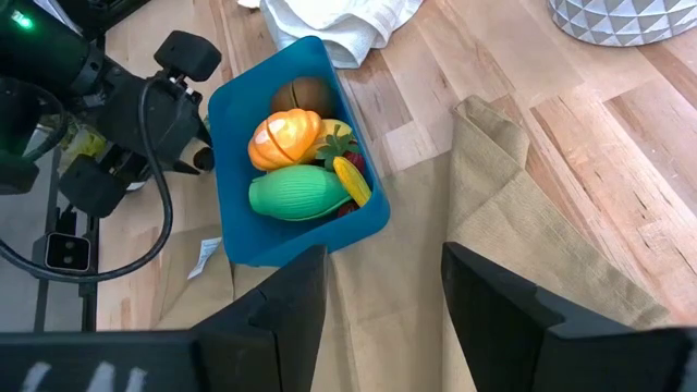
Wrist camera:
Imagine arms parked at each side of the frame. Which arm, right or left, would need to stretch more to reach the white care label @ x=209, y=244?
Right

To make more packing room between the gripper and the white care label @ x=209, y=244, which direction should the white care label @ x=209, y=244 be pushed, as seen from the camera, left or right?
Left

Suppose a sheet of paper hides the photo's right half. Would most of the white patterned pot @ x=606, y=22 be hidden?
Yes

